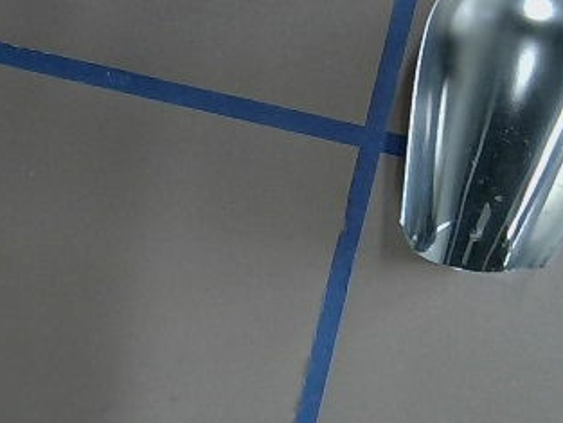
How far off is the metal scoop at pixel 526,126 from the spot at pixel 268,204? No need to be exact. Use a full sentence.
The actual distance between the spot at pixel 268,204 and the metal scoop at pixel 526,126 is close to 5 inches.
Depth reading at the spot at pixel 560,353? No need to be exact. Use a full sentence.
From where the picture was taken, the spot at pixel 560,353 is about 16 inches away.
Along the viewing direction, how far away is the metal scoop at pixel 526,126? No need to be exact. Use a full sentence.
The metal scoop at pixel 526,126 appears at a camera distance of 14 inches.
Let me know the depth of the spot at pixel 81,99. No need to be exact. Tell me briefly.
The spot at pixel 81,99 sits 15 inches from the camera.
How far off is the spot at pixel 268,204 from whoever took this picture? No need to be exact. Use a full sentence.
The camera is separated from the spot at pixel 268,204 by 15 inches.
